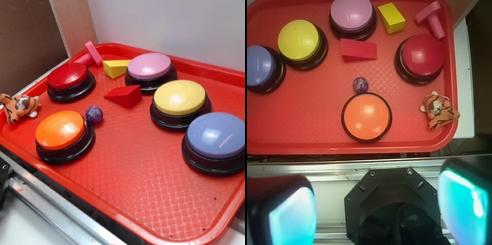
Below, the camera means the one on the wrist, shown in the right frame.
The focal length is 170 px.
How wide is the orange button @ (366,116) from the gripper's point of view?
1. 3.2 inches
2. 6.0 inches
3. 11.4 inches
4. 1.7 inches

1

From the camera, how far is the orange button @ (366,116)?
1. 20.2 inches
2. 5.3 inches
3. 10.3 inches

3

